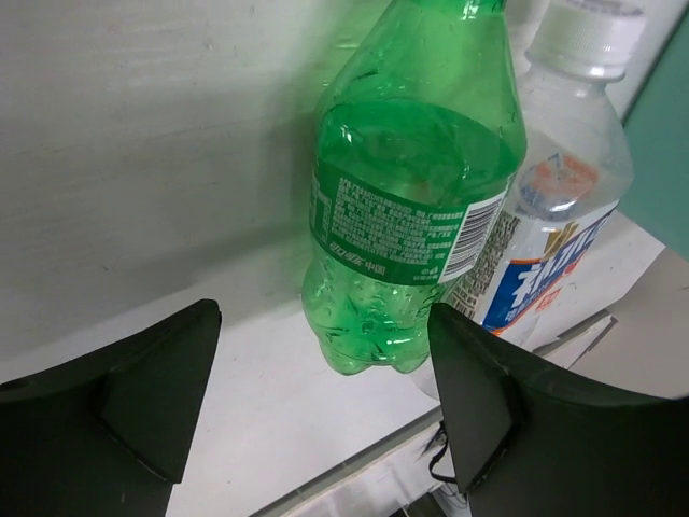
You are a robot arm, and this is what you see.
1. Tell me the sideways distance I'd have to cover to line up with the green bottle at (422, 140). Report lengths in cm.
That's 2.8 cm right.
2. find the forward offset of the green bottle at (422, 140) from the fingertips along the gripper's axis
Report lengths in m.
Close to 0.013 m.
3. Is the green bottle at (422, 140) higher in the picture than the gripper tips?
Yes.
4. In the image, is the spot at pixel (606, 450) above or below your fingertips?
The spot at pixel (606, 450) appears below the fingertips in the image.
